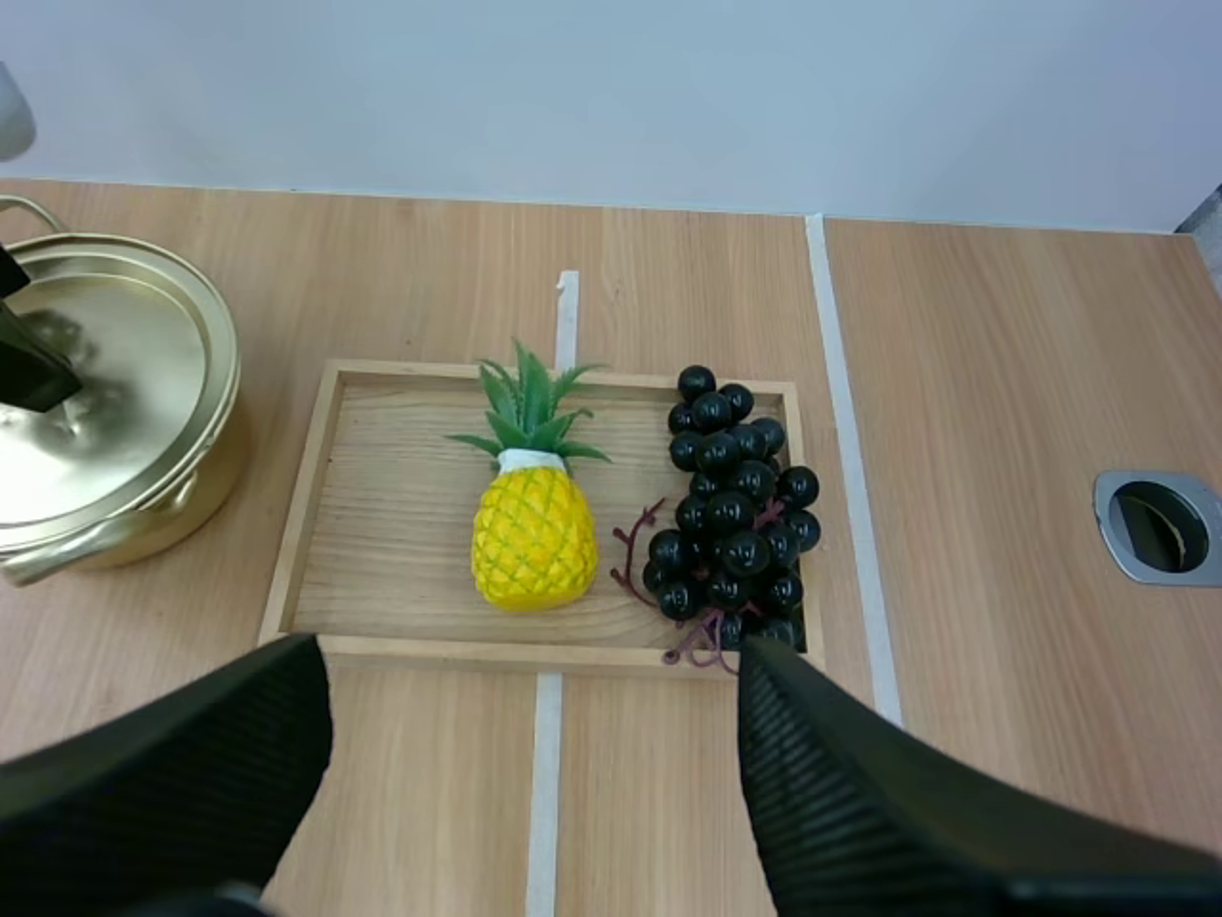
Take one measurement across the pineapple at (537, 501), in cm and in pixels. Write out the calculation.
True size ≈ 11.5 cm
Endpoints: (517, 371), (554, 605)
Size in pixels = √((554 - 517)² + (605 - 371)²) = 237 px
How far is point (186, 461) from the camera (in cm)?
32.1
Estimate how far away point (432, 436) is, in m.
0.405
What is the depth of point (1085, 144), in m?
0.455
